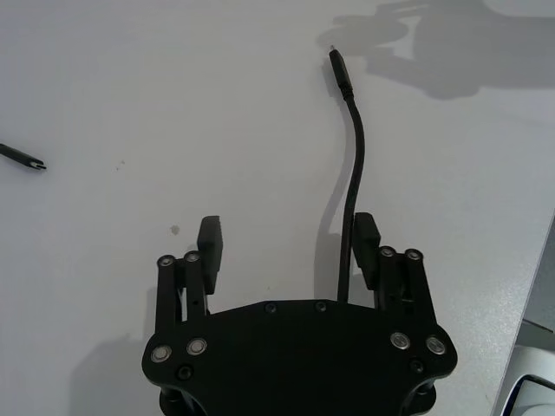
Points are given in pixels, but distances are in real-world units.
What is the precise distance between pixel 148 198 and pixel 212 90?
0.281ft

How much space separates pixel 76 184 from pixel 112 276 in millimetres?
65

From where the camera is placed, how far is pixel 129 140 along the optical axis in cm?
21.7

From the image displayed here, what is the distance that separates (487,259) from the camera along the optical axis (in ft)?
0.580

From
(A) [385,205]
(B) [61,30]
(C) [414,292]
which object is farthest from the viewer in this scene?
(B) [61,30]

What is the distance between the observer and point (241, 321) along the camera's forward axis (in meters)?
0.111

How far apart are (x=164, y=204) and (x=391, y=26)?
20.1 centimetres

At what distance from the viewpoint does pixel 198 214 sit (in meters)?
0.194

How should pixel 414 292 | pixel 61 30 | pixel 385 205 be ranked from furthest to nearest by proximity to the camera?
1. pixel 61 30
2. pixel 385 205
3. pixel 414 292

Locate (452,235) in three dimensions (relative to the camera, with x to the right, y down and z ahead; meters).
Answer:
(0.094, 0.014, 0.182)

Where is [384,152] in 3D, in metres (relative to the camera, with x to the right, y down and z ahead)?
(0.064, -0.034, 0.203)

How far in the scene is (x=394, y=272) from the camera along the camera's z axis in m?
0.141

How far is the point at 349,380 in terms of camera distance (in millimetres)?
94

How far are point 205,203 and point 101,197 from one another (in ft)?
0.208

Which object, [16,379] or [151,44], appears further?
[151,44]

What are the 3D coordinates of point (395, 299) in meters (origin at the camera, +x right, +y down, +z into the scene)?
(0.046, 0.035, 0.133)

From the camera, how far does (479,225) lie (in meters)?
0.184

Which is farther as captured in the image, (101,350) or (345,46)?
(345,46)

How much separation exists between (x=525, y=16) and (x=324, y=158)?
0.601ft

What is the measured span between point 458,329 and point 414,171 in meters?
0.088

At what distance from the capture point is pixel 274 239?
18.6 centimetres

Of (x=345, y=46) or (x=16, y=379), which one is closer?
(x=16, y=379)

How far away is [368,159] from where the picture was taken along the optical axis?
20.2cm
